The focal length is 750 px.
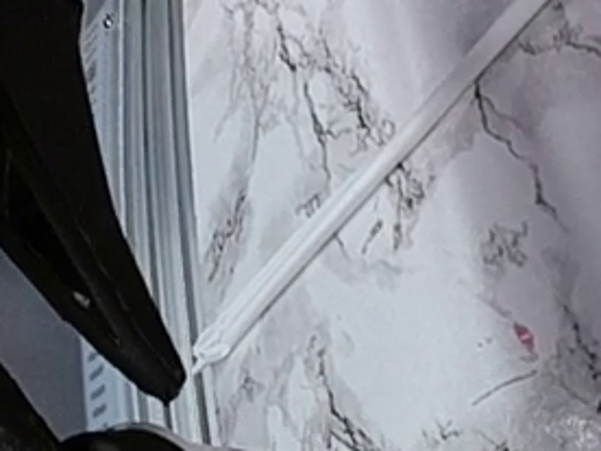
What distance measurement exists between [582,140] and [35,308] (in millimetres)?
389

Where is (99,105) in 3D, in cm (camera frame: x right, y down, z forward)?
(-12.7, -7.7, 46.1)

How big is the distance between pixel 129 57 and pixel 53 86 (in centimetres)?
32.2

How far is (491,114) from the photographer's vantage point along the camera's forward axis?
0.222 metres

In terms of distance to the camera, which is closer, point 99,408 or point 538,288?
point 538,288

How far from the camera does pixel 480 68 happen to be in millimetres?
227

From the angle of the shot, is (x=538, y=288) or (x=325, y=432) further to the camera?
(x=325, y=432)

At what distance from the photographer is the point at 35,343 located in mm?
470

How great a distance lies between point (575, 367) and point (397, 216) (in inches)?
3.23

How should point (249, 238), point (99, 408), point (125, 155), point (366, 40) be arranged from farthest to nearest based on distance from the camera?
1. point (125, 155)
2. point (99, 408)
3. point (249, 238)
4. point (366, 40)

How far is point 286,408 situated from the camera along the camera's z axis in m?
0.264

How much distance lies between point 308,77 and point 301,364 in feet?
0.371

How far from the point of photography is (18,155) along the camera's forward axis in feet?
0.440

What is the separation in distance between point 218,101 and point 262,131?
44 mm

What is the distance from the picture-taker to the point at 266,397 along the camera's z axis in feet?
0.897

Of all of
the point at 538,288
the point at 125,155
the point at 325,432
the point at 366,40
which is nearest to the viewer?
the point at 538,288

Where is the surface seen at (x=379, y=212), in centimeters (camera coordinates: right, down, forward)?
(2.6, -0.4, 24.8)

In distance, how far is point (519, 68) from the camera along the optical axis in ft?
0.712

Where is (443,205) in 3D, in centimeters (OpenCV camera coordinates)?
(4.4, -0.6, 22.8)

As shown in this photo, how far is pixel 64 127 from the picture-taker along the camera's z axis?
0.434ft

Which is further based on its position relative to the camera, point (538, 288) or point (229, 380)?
point (229, 380)

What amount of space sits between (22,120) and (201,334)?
0.643ft

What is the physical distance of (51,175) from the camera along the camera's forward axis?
0.129 m
